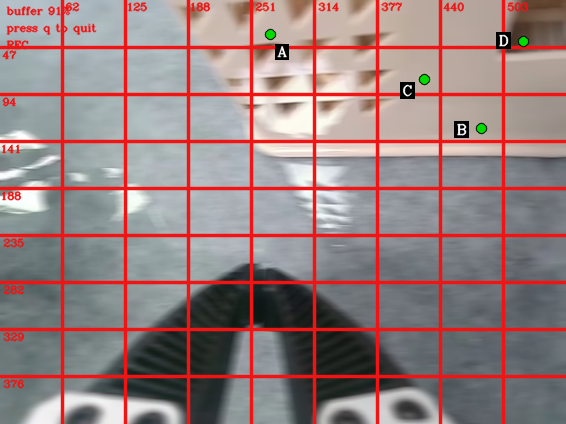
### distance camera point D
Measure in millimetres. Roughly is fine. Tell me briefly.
Somewhere near 111 mm.

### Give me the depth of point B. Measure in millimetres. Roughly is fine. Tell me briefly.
Maybe 150 mm.

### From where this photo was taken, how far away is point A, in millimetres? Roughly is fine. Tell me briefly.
Roughly 115 mm from the viewpoint.

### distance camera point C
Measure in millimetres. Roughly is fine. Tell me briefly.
That's 126 mm.

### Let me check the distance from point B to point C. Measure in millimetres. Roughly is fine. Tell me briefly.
The distance is about 39 mm.

